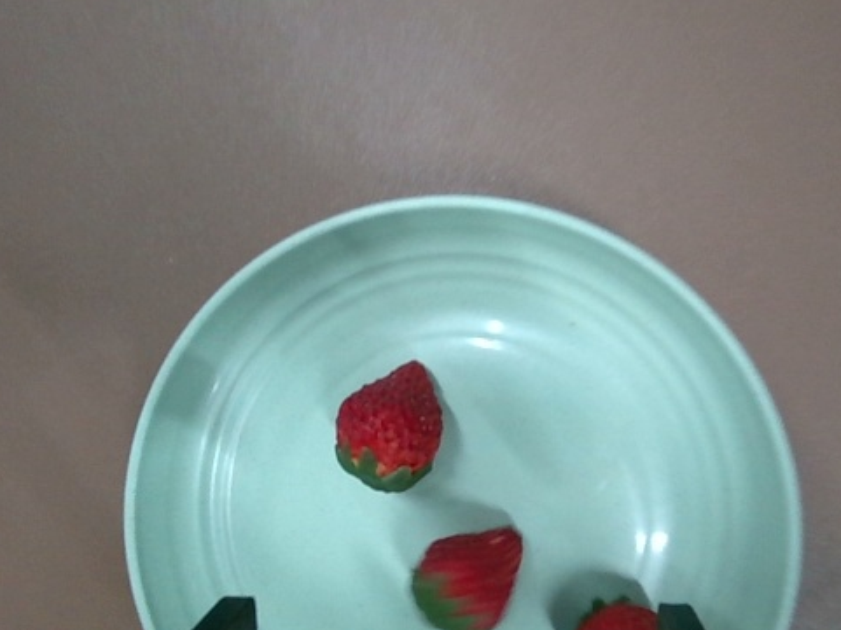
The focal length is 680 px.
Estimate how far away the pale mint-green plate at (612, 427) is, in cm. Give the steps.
Actual size: about 19.8 cm
Opposite edges: (126, 496), (796, 496)
Size in the image = 796 - 126 = 670 px
Distance from the camera = focal length * actual size / size in the image = 680 * 19.8 / 670 = 20.1 cm
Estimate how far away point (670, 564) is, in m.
0.22
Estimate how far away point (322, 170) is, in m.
0.22
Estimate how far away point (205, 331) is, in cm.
20.0
